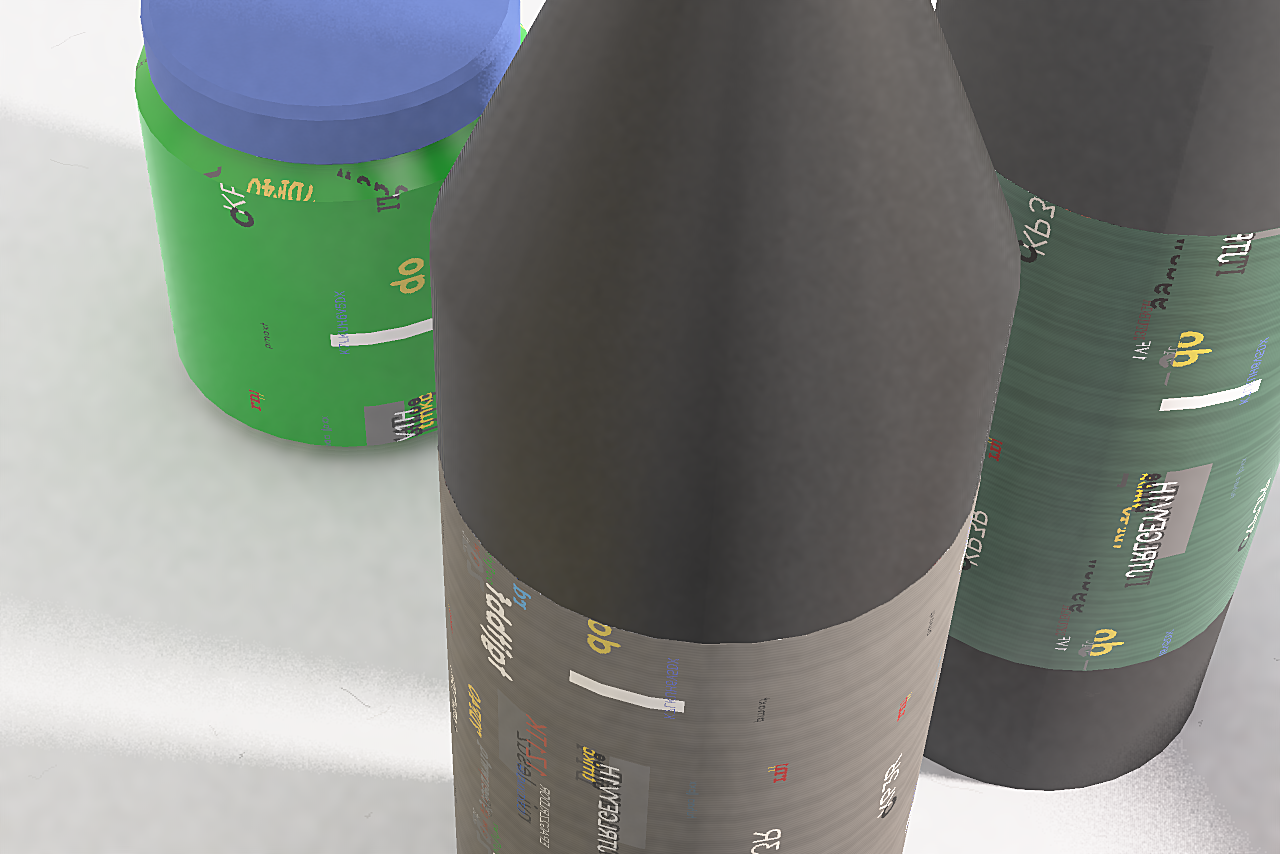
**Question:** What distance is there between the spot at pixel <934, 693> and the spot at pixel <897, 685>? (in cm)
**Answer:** About 2.8 centimeters.

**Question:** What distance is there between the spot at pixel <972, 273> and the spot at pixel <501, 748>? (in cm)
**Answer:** About 10.6 centimeters.

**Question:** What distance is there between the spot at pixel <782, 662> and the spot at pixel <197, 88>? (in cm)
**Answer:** About 20.9 centimeters.

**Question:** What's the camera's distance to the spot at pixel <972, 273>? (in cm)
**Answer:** About 28.0 centimeters.

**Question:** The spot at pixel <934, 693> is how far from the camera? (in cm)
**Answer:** About 35.0 centimeters.

